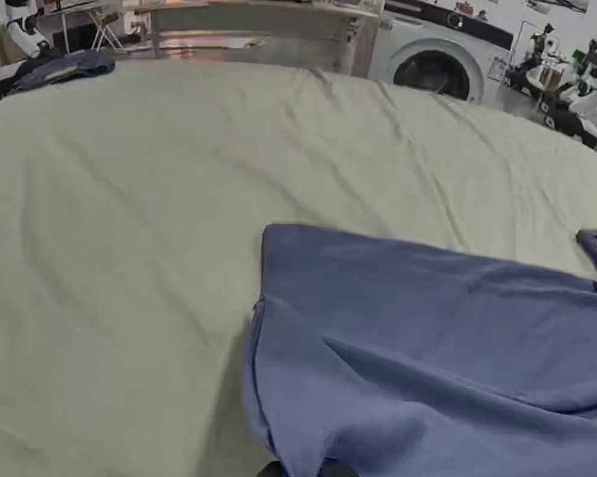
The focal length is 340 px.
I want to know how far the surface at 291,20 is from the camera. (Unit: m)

1.131 meters

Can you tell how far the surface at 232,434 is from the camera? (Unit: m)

0.182 meters

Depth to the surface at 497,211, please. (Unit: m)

0.426 meters

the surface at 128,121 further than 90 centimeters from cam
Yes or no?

no

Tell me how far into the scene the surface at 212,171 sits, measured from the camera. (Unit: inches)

15.5 inches

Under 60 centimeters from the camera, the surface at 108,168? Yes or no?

yes

